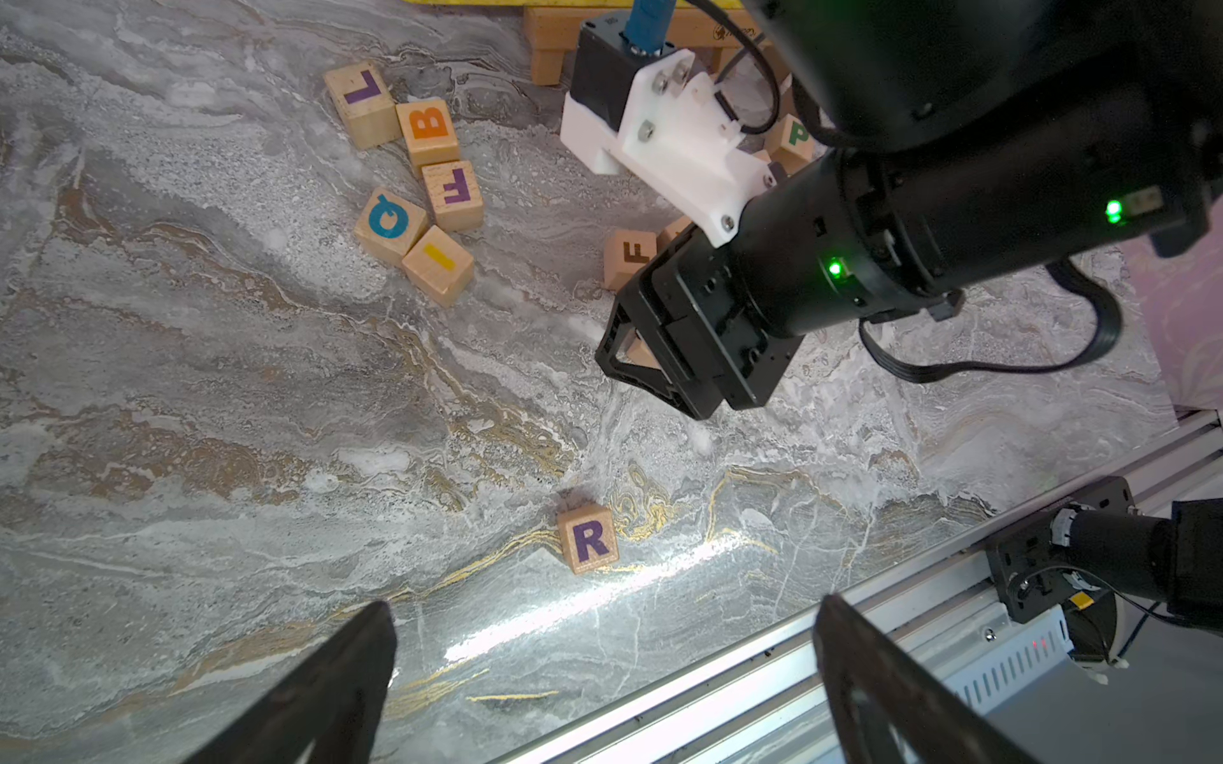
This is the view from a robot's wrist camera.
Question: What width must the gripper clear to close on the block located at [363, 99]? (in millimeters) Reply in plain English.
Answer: For the block located at [363, 99], the width is 31 millimeters.

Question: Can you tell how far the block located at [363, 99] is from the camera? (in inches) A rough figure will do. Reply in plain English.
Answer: The depth of the block located at [363, 99] is 10 inches.

